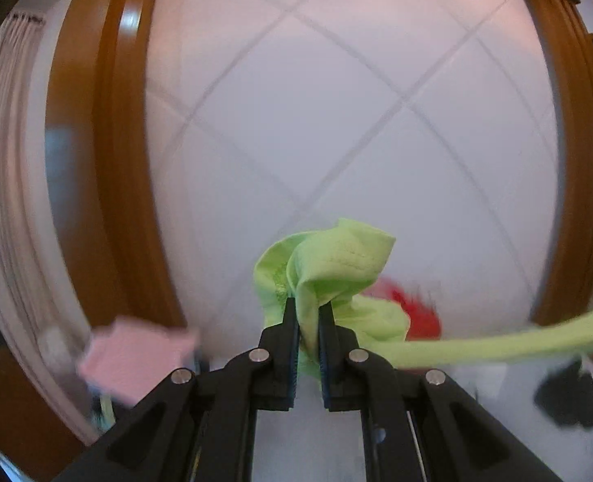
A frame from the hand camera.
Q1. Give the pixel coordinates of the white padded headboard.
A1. (347, 130)

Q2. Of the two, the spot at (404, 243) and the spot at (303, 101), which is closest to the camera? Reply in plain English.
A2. From the camera's viewpoint, the closer of the spot at (404, 243) and the spot at (303, 101) is the spot at (303, 101).

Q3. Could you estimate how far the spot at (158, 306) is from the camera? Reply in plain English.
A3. The depth of the spot at (158, 306) is 716 mm.

